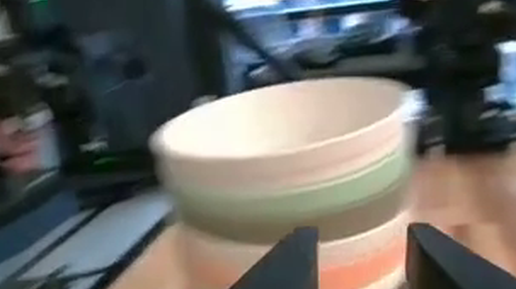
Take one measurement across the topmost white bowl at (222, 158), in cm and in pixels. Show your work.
True span ≈ 13.3 cm
Edges: (157, 154), (403, 119)
Apparent span = √((403 - 157)² + (154 - 119)²) = 248 px
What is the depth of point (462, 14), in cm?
55.4
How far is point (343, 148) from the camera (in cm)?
26.8
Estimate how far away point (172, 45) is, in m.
3.33
